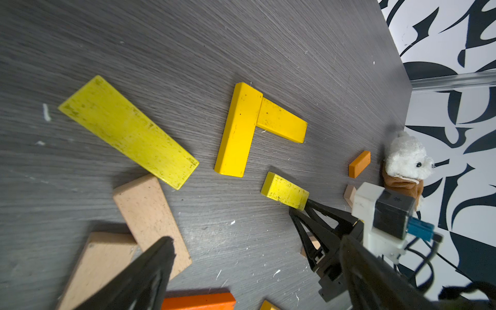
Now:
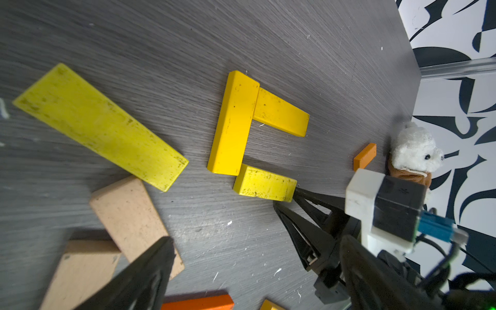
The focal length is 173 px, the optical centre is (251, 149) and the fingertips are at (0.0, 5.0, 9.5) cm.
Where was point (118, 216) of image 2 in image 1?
[137, 210]
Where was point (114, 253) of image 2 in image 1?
[131, 245]
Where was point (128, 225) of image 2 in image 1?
[144, 219]
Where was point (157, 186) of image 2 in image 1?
[171, 184]
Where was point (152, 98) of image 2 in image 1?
[169, 105]
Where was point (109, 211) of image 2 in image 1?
[129, 205]
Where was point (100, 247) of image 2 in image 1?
[119, 239]
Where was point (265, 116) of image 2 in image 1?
[268, 123]
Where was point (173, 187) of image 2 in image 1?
[184, 187]
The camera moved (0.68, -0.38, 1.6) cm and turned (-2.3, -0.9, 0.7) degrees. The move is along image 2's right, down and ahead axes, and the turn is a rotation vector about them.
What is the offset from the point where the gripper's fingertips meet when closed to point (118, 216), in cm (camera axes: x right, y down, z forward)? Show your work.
Match in image 1: (137, 210)
Lens distortion: small
Without the rotation = (137, 210) rotated by (2.3, 0.9, -0.7) degrees = (143, 203)
Parallax in x = 143 - 118 = 25 px
Pixels from centre = 143 - 251 = -108 px
Depth = (focal length * move right - pixels from centre * move ahead) / parallax = (173 * 0.68 - (-108) * 1.6) / 25 = (117.64 - (-172.8)) / 25 = 290.44 / 25 = 11.6 cm
Right of the camera ≈ -9.0 cm
Down from the camera ≈ 4.2 cm
Offset = (right, down, depth) - fingertips = (-9.0, 4.2, 11.6) - (0.0, 5.0, 9.5) = (-9.0, -0.8, 2.1) cm
Is that point where the fingertips would close? no
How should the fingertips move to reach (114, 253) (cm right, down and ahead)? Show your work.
Match in image 1: (131, 245)
Lens distortion: small
Without the rotation = (131, 245) rotated by (2.3, 0.9, -0.7) degrees = (139, 237)
Parallax in x = 139 - 114 = 25 px
Pixels from centre = 139 - 251 = -112 px
Depth = (focal length * move right - pixels from centre * move ahead) / parallax = (173 * 0.68 - (-112) * 1.6) / 25 = (117.64 - (-179.2)) / 25 = 296.84 / 25 = 11.9 cm
Right of the camera ≈ -9.5 cm
Down from the camera ≈ 6.7 cm
Offset = (right, down, depth) - fingertips = (-9.5, 6.7, 11.9) - (0.0, 5.0, 9.5) = (-9.5, 1.7, 2.4) cm
Is that point where the fingertips would close? no
